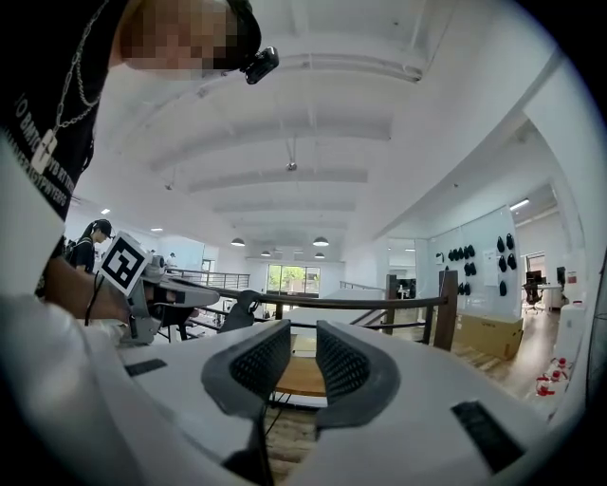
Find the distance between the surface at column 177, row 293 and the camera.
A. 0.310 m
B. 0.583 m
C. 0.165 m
C
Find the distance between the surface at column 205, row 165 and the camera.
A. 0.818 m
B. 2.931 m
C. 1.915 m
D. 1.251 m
B
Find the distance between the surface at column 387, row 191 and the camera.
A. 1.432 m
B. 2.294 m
B
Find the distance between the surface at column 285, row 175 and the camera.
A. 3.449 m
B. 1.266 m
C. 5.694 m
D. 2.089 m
A
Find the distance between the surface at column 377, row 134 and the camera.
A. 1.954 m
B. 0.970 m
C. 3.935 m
A
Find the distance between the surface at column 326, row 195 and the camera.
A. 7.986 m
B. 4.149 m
B
